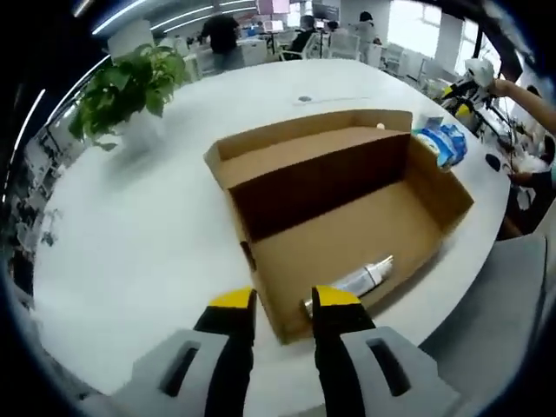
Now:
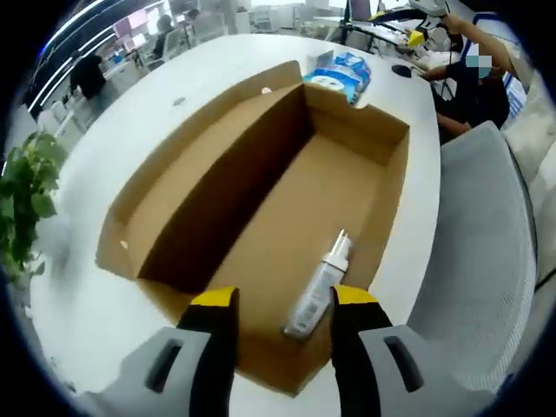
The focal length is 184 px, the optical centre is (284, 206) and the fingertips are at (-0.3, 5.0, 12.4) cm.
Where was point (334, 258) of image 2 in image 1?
[374, 271]
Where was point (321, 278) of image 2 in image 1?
[358, 279]
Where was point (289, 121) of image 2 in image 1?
[387, 157]
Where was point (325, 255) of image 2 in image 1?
[368, 265]
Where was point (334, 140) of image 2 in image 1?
[414, 191]
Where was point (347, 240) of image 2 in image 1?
[389, 264]
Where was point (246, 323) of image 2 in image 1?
[277, 284]
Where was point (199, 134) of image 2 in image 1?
[314, 132]
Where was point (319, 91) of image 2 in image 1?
[419, 146]
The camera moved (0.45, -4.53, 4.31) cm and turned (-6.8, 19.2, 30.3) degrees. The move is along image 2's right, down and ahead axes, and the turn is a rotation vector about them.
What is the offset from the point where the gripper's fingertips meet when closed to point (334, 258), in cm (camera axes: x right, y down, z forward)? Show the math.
In image 1: (374, 271)
Lens distortion: large, but it has little effect on this depth
Corrected for the turn = (374, 271) rotated by (6.8, -19.2, -30.3) degrees = (319, 210)
Parallax in y = 210 − 258 = -48 px
Pixels from centre = 210 − 206 = 4 px
Depth = (focal length × move down − pixels from centre × move ahead) ÷ parallax = (184 × (-4.53) − 4 × 4.31) ÷ (-48) = (-833.52 − 17.24) ÷ (-48) = -850.76 ÷ (-48) = 17.7 cm
Right of the camera ≈ 5.0 cm
Down from the camera ≈ 5.2 cm
From the fingertips = (right, down, depth) − fingertips = (5.0, 5.2, 17.7) − (-0.3, 5.0, 12.4) = (5.3, 0.2, 5.3) cm
Between the fingers? no
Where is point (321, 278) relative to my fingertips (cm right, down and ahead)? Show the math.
In image 1: (358, 279)
Lens distortion: large, but it has little effect on this depth
Corrected for the turn = (358, 279) rotated by (6.8, -19.2, -30.3) degrees = (312, 224)
Parallax in y = 224 − 278 = -54 px
Pixels from centre = 224 − 206 = 18 px
Depth = (focal length × move down − pixels from centre × move ahead) ÷ parallax = (184 × (-4.53) − 18 × 4.31) ÷ (-54) = (-833.52 − 77.58) ÷ (-54) = -911.1 ÷ (-54) = 16.9 cm
Right of the camera ≈ 3.7 cm
Down from the camera ≈ 7.0 cm
From the fingertips = (right, down, depth) − fingertips = (3.7, 7.0, 16.9) − (-0.3, 5.0, 12.4) = (4.0, 2.0, 4.5) cm
Between the fingers? no
